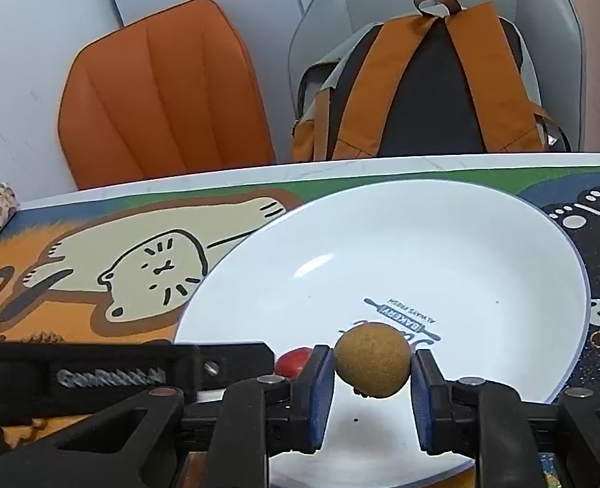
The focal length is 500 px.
Between pixel [583, 107] and pixel [594, 129], how much farther out is the latter?
Answer:
Roughly 70 cm farther from the camera.
Would you say pixel [560, 360] is behind pixel [194, 155], depth-wise, from the camera's view?
Answer:
No
How much larger is the depth of pixel [252, 73] than that of pixel [295, 42]?
Answer:
Depth difference is 19 cm.
Let me check the distance from pixel [560, 360] to pixel [594, 129].
Answer:
~138 cm
Let me know whether pixel [237, 254] is farther from the camera than 40 cm.
Answer:
No
How far off is pixel [583, 107] from pixel [252, 73]?
Answer:
Just about 64 cm.
